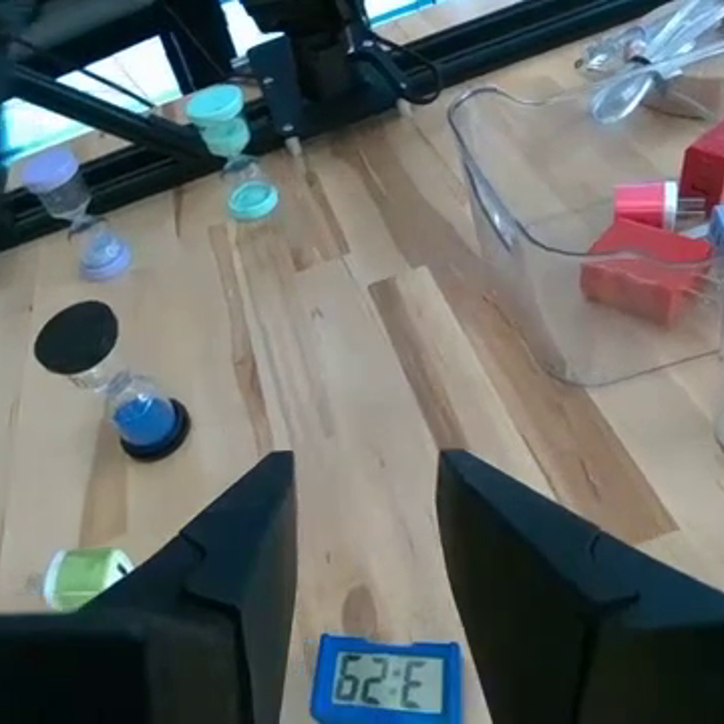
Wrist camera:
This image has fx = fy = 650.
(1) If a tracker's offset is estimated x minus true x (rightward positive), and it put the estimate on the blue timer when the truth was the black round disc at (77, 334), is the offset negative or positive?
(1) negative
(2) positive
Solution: (2) positive
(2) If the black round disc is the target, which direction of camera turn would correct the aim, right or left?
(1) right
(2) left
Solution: (2) left
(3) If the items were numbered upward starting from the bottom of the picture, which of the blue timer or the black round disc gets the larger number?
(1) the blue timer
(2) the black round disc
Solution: (2) the black round disc
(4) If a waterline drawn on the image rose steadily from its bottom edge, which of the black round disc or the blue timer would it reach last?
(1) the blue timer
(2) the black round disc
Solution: (2) the black round disc
